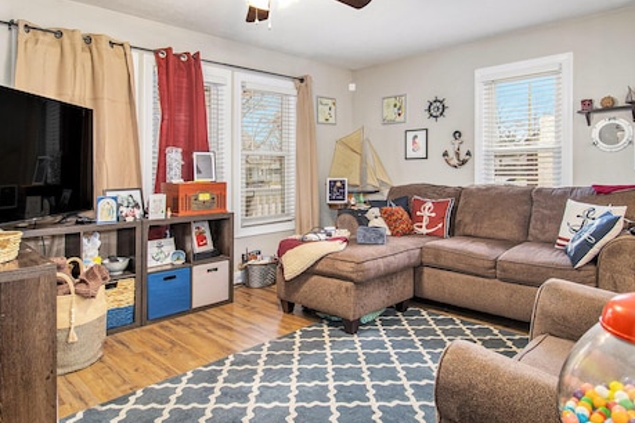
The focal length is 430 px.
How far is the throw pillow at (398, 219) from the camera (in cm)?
391.0
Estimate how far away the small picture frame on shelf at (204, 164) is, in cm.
370.9
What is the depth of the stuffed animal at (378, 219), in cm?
390.2
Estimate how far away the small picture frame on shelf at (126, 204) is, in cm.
313.1
